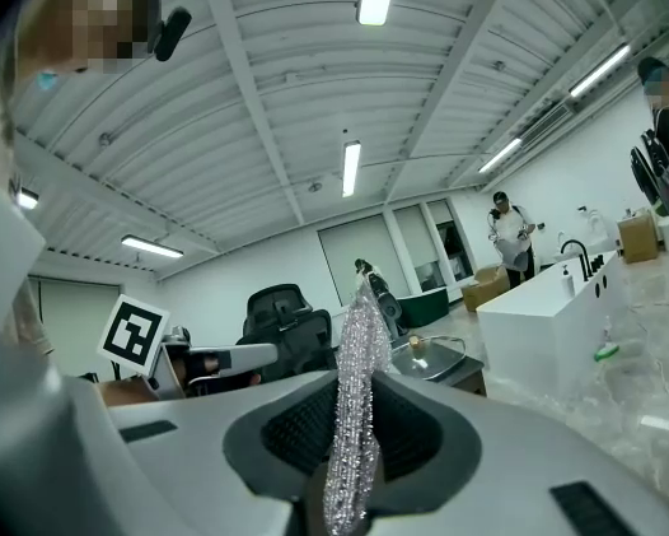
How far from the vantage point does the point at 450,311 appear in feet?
10.949

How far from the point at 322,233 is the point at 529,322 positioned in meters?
3.823

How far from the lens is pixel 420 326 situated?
3.159 m

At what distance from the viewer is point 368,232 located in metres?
4.209

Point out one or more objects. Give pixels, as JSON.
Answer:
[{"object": "silvery mesh scouring cloth", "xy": [358, 377]}]

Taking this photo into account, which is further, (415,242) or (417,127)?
(415,242)

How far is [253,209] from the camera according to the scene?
3184 millimetres

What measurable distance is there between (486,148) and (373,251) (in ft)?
10.114

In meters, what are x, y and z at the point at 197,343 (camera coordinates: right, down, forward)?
(-2.997, 1.565, 3.613)

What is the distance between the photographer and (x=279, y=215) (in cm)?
369.6

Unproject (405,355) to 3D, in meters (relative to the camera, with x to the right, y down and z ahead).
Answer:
(0.237, 0.302, 0.589)

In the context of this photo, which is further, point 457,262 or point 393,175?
point 457,262

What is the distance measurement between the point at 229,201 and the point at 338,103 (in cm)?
203.9

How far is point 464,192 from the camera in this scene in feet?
13.481

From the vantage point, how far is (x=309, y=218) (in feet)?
12.878

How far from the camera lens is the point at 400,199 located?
4.194m

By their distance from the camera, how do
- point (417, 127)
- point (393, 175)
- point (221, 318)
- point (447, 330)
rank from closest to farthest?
point (417, 127), point (447, 330), point (393, 175), point (221, 318)

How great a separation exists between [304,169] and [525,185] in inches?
183.02
